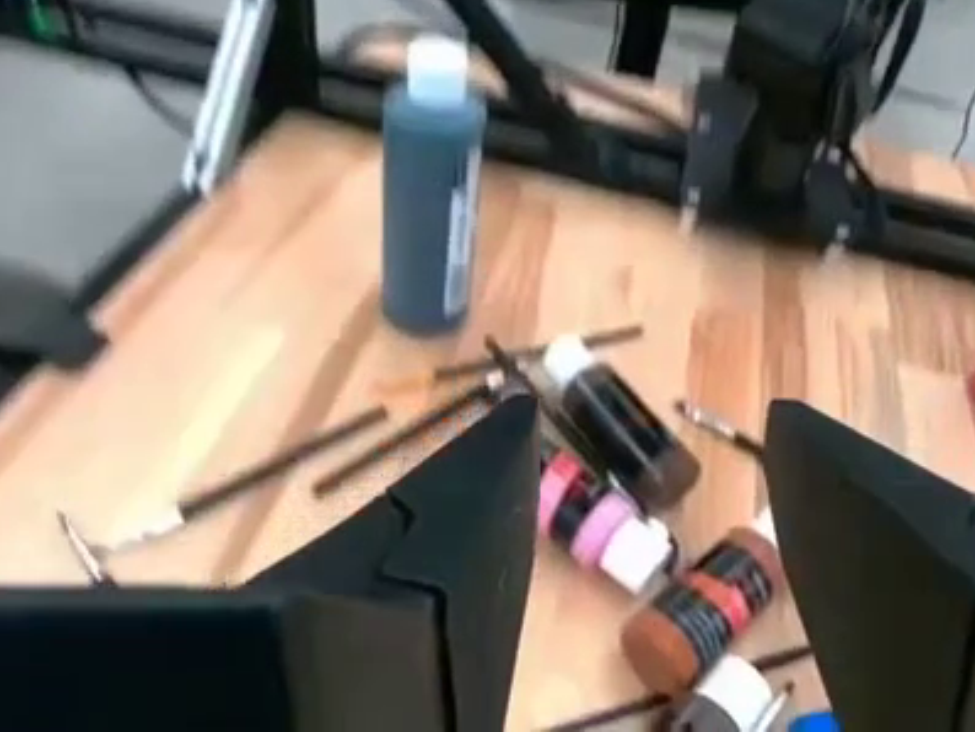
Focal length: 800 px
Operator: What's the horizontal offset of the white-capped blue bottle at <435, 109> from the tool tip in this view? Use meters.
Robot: Something like 0.077 m to the left.
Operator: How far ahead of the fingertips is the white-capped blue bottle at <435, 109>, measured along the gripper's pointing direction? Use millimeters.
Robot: 277 mm more.
